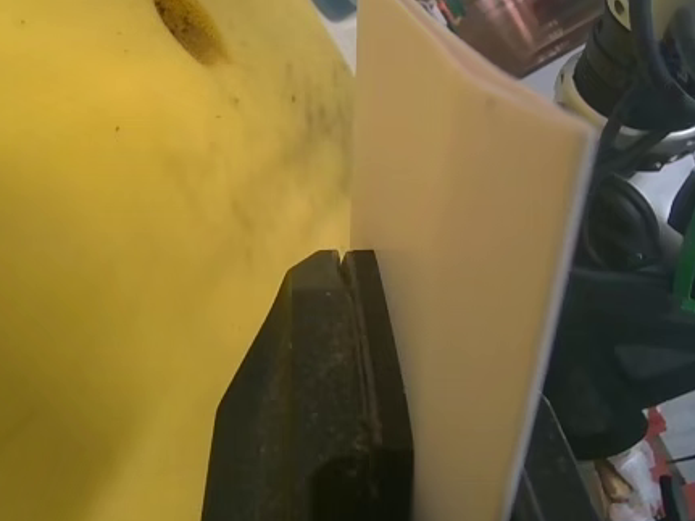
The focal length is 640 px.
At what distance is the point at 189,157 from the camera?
0.214 meters

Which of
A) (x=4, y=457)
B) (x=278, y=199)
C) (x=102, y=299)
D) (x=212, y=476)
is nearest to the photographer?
(x=212, y=476)

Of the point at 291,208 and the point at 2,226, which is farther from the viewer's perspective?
the point at 291,208

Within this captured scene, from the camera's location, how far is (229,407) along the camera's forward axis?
0.212 ft

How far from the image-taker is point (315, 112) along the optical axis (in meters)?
0.313

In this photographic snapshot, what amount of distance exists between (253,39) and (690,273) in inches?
9.92

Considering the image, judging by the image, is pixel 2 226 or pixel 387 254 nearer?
pixel 387 254

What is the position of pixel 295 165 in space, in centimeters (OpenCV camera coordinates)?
(-2.3, -4.1, 27.5)

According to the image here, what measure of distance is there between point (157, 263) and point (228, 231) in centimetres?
3.9

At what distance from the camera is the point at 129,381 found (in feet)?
0.522

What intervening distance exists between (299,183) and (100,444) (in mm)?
151

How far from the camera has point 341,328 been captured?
0.069 metres

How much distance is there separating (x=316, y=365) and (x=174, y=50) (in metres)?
0.198

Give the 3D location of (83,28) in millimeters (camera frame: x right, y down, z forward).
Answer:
(-85, -74, 194)

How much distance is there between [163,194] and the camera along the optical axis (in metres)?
0.196

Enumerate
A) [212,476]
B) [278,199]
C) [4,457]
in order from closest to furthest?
[212,476], [4,457], [278,199]

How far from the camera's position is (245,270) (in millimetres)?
218

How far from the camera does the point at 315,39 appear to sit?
13.91 inches

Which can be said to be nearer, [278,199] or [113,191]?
[113,191]

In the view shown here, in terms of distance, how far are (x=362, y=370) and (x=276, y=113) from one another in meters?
0.229

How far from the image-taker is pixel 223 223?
217mm

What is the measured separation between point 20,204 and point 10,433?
0.181ft

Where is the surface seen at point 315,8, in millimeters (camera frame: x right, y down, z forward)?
(-19, -153, 378)
